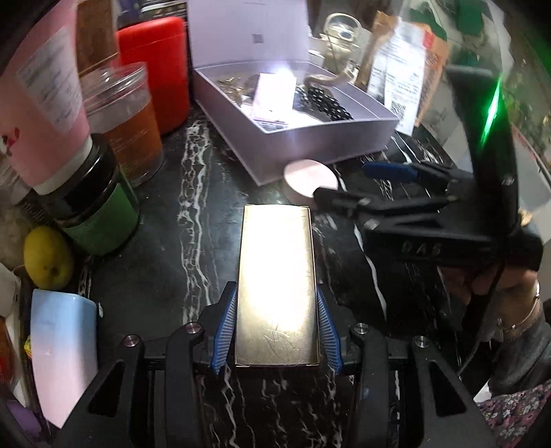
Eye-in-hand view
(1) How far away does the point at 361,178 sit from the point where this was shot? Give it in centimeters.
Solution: Approx. 23.0 centimeters
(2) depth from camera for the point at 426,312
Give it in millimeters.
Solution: Approx. 155 millimeters
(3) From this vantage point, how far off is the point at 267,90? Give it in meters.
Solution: Approx. 0.234 meters
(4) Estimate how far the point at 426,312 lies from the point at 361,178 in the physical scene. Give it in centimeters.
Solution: Approx. 16.6 centimeters
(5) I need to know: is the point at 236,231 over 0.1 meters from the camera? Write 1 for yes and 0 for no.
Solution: 1
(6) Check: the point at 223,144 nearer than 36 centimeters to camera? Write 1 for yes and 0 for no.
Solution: 1
